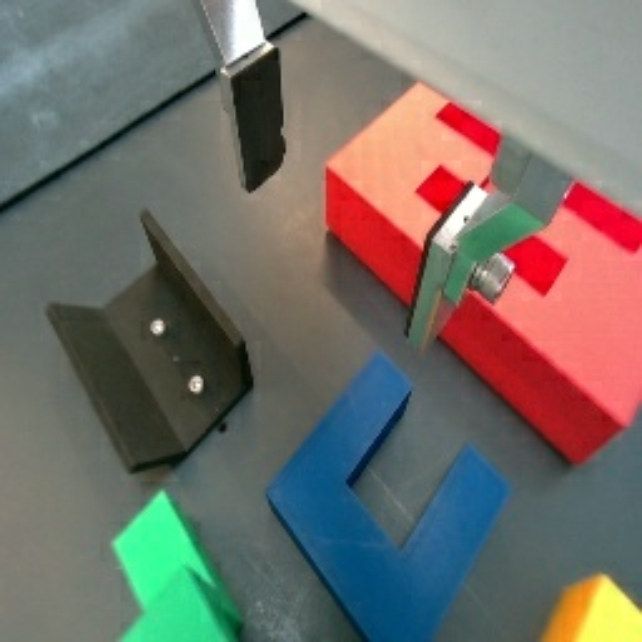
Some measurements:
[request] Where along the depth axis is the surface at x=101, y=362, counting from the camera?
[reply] Its depth is about 26.3 centimetres.
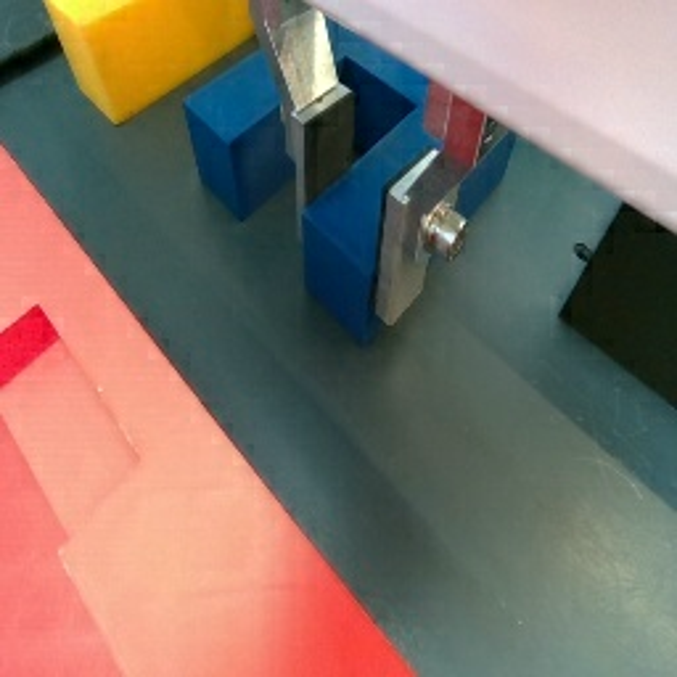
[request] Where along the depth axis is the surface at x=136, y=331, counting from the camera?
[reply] Its depth is about 8.8 centimetres.
